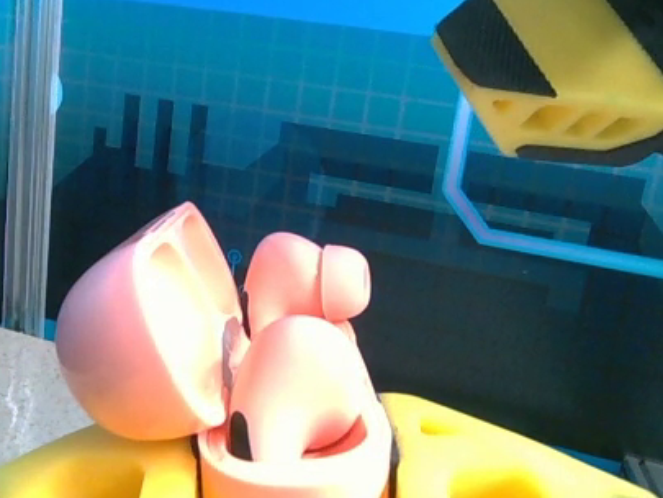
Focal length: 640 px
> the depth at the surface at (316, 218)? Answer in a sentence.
The camera is 721 millimetres from the surface at (316, 218).
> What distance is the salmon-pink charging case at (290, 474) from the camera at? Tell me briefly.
Estimated at 65 millimetres.
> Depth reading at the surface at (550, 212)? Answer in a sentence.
That's 669 millimetres.
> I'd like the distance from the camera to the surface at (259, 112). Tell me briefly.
Around 703 millimetres.
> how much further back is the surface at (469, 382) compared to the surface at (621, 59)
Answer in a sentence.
Depth difference is 587 millimetres.
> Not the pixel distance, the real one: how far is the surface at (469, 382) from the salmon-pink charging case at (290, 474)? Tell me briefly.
approx 695 millimetres
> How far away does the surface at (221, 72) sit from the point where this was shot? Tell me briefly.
700 millimetres, roughly.
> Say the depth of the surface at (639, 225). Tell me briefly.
Around 655 millimetres.
